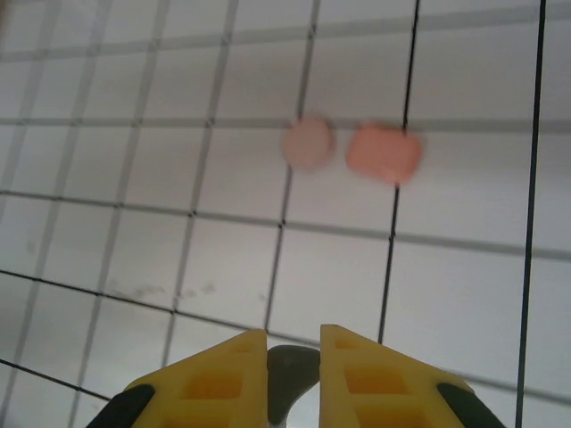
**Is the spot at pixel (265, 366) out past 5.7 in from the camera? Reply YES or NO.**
NO

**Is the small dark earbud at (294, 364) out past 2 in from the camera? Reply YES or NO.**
YES

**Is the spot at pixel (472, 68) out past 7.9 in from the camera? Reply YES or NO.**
YES

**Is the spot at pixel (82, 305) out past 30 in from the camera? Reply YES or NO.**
NO

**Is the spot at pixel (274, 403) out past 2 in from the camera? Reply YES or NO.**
YES

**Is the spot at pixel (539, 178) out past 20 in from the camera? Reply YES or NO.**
NO

